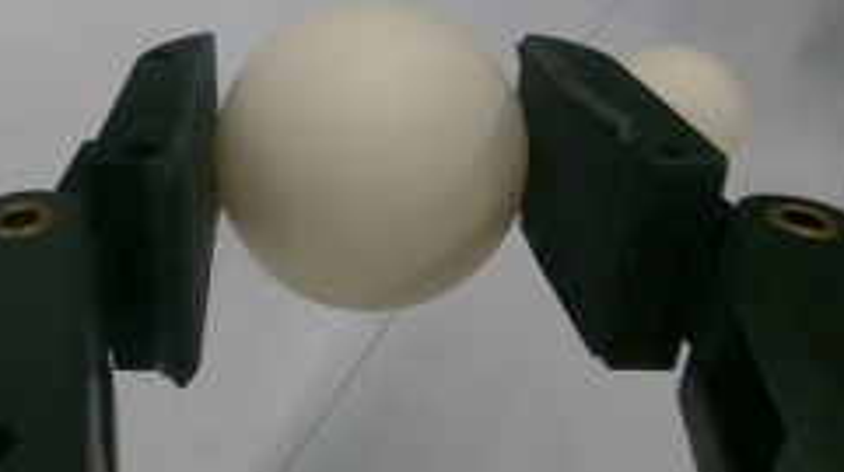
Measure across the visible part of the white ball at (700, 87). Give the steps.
Actual size ≈ 3.2 cm
Edges: (652, 45), (744, 126)
Size in the image = √((744 - 652)² + (126 - 45)²) = 123 px
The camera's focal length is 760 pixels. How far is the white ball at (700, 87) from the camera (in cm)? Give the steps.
Distance from the camera = focal length · actual size / size in the image = 760 · 3.2 / 123 = 19.8 cm
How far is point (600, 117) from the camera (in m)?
0.089
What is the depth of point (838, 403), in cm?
5.6
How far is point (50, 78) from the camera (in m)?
0.224
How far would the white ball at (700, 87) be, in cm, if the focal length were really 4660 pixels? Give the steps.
Distance from the camera = focal length · actual size / size in the image = 4660 · 3.2 / 123 = 121.2 cm
